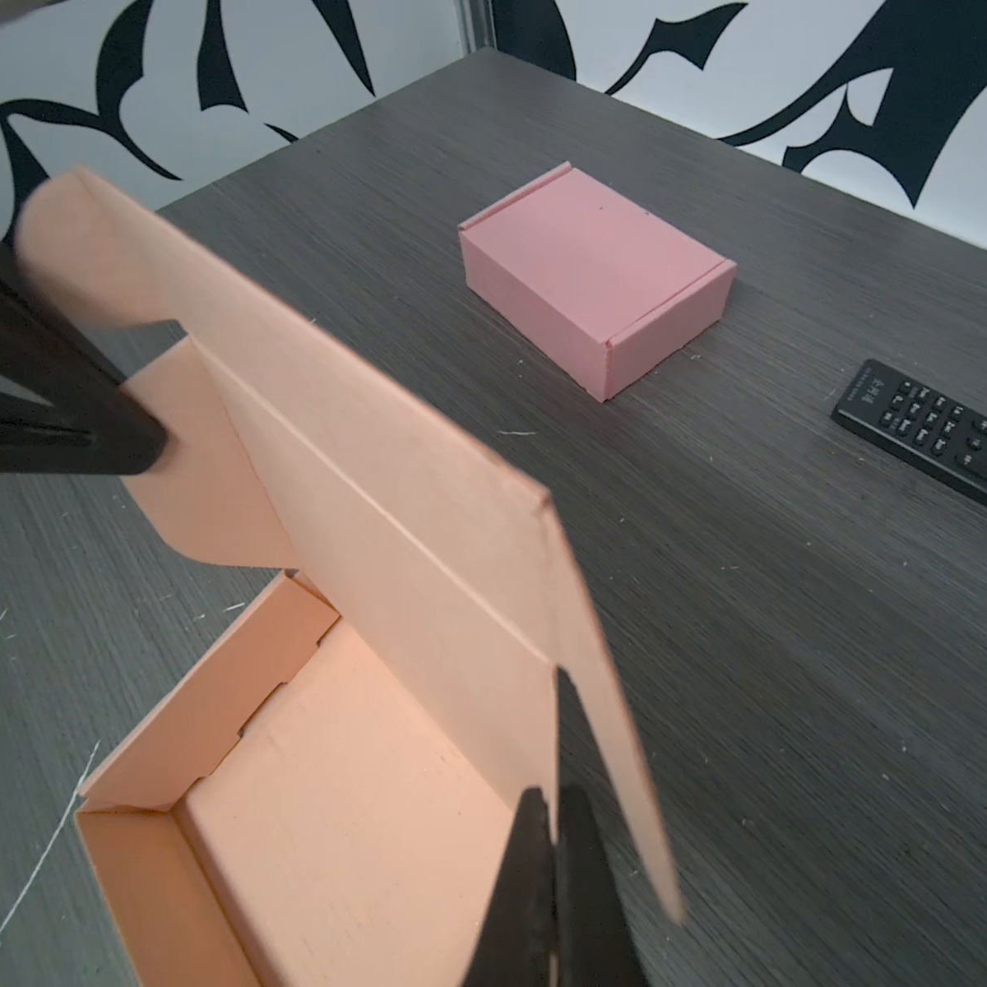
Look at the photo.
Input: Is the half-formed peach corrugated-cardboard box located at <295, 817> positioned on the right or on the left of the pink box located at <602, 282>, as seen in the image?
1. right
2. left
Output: 2.
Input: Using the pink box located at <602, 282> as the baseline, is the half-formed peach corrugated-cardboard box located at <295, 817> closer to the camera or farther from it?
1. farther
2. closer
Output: 2.
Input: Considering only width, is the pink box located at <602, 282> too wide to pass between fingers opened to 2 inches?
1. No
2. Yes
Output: 2.
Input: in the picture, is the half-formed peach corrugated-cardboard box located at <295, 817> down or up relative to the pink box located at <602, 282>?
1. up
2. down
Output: 2.
